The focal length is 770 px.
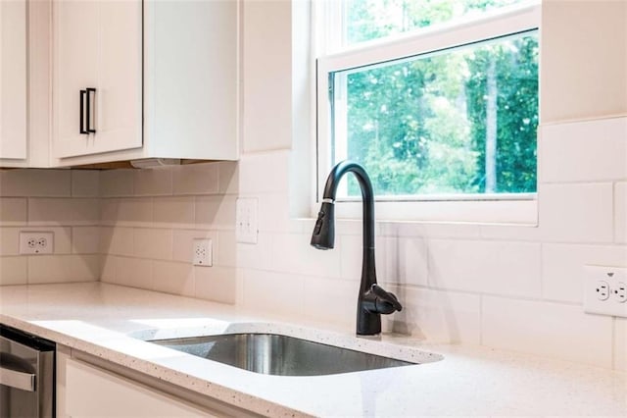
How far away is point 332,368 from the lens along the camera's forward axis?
1746mm

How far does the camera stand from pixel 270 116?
2.22m

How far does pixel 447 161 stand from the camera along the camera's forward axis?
1.84m

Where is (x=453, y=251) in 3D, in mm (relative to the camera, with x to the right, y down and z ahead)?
(300, 91, 1651)

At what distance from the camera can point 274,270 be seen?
219 cm

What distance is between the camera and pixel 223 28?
231 centimetres

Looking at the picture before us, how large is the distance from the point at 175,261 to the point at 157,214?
0.70ft

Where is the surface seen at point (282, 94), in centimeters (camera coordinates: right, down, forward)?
(-9, -32, 218)

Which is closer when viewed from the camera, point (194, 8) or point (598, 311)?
point (598, 311)

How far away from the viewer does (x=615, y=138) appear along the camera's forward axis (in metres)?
1.36

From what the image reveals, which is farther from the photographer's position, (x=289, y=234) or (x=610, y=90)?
(x=289, y=234)

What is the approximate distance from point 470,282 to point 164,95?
3.49 feet

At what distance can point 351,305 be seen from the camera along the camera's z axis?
192cm

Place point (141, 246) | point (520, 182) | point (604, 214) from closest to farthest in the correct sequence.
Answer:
1. point (604, 214)
2. point (520, 182)
3. point (141, 246)

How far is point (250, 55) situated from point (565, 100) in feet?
3.63

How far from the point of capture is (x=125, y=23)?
87.7 inches

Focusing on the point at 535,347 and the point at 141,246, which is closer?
the point at 535,347

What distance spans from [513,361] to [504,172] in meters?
0.45

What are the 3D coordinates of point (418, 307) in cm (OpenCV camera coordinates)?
(24, 22, 173)

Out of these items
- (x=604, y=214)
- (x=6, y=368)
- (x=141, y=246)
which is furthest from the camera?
(x=141, y=246)

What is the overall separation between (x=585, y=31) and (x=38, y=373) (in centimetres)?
146

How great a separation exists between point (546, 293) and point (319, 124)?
921 mm

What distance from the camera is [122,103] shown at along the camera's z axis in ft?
7.38
